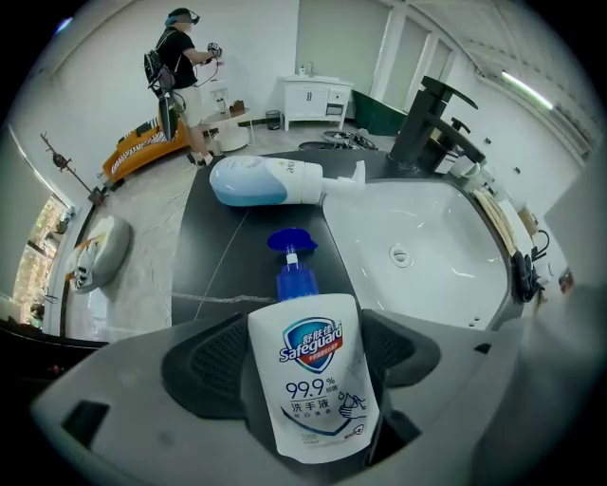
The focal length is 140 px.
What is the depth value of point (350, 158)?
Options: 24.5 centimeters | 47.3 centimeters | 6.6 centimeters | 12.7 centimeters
24.5 centimeters
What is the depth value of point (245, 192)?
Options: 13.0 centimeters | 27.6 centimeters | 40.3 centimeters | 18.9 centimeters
13.0 centimeters
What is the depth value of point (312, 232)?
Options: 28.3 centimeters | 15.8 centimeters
15.8 centimeters
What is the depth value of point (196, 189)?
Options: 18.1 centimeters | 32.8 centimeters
18.1 centimeters
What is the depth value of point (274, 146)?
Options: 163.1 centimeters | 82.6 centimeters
163.1 centimeters
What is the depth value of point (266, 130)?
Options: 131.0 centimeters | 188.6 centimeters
188.6 centimeters
